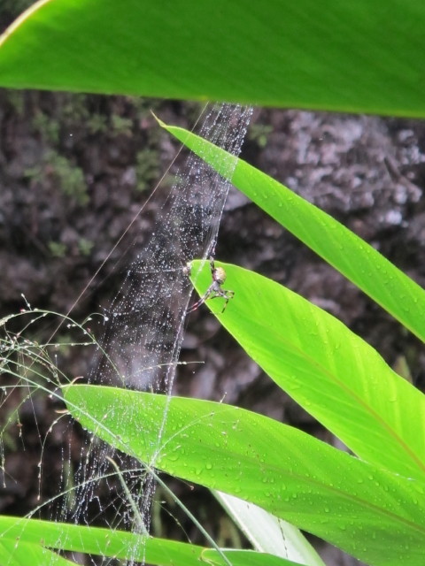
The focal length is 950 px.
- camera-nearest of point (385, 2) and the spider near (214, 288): point (385, 2)
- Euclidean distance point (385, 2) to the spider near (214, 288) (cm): 30.6
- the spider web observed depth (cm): 70.1
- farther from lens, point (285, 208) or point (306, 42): point (285, 208)
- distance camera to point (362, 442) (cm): 61.3
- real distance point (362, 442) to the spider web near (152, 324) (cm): 18.1
